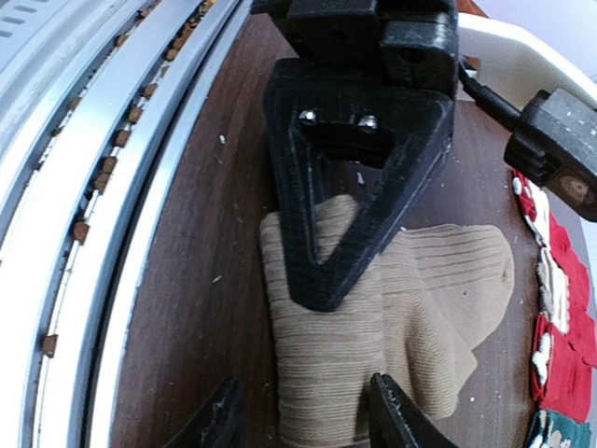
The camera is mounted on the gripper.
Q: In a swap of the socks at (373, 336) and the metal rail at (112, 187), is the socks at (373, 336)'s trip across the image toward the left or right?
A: left
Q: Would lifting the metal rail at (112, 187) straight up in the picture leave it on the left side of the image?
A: yes
